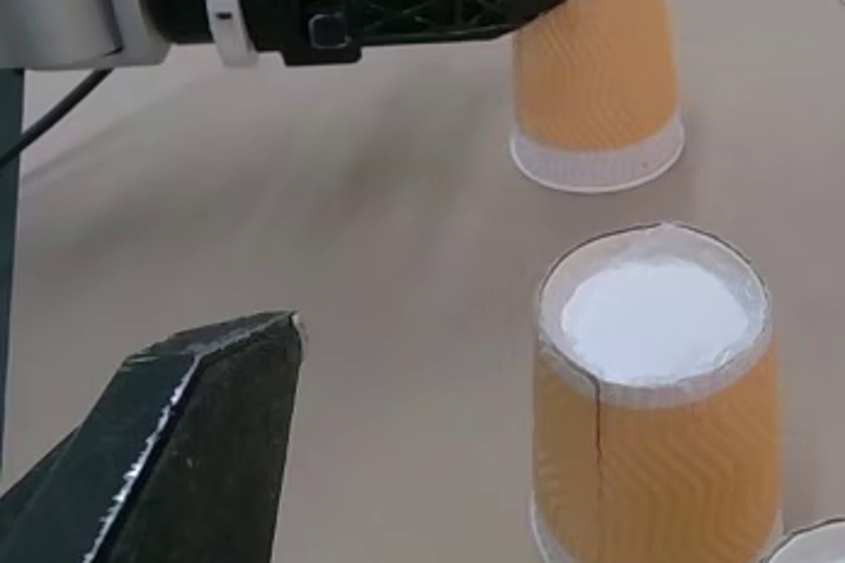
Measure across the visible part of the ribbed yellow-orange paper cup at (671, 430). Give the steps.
Real size ≈ 5.7 cm
Edges: (534, 428), (779, 432)
Size in the image = √((779 - 534)² + (432 - 428)²) = 245 px
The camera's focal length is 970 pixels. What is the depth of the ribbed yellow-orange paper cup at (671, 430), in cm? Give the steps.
Distance from the camera = focal length · real size / size in the image = 970 · 5.7 / 245 = 22.6 cm
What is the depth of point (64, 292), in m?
0.360
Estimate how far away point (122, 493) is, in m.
0.063
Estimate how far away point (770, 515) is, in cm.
23.7
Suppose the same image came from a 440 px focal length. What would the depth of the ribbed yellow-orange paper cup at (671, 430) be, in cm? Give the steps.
Distance from the camera = focal length · real size / size in the image = 440 · 5.7 / 245 = 10.2 cm
